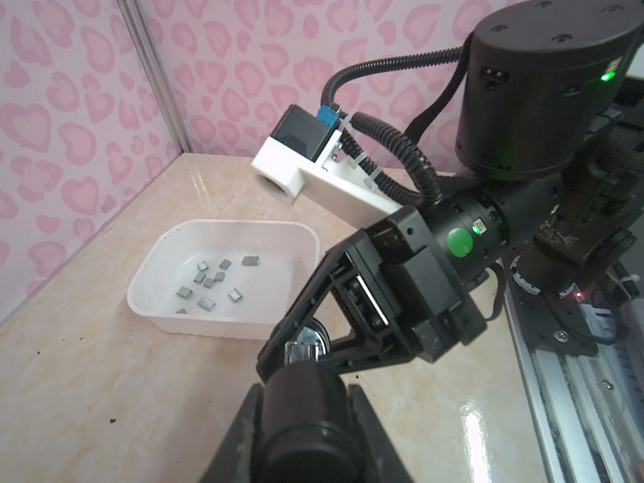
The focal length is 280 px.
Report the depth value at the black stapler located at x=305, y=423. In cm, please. about 6 centimeters
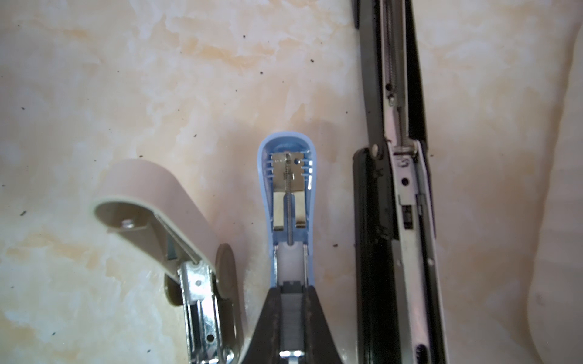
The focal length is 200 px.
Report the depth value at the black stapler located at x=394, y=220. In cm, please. about 9 centimeters
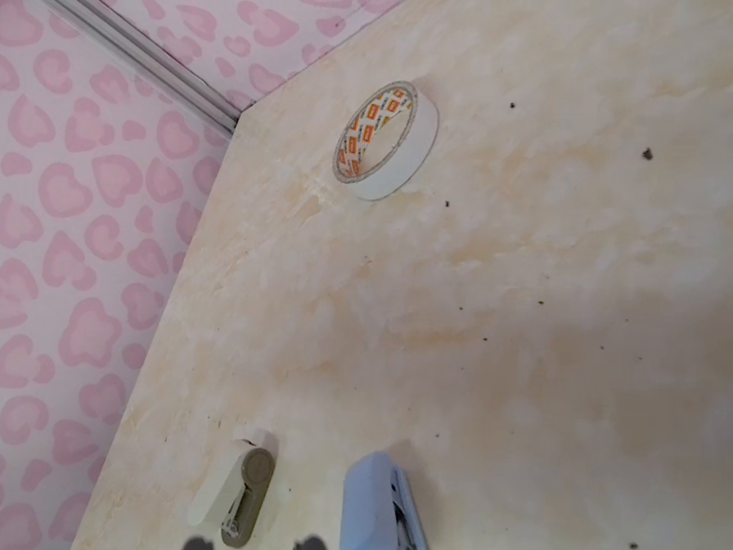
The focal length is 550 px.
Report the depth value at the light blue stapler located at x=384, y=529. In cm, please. about 27 centimeters
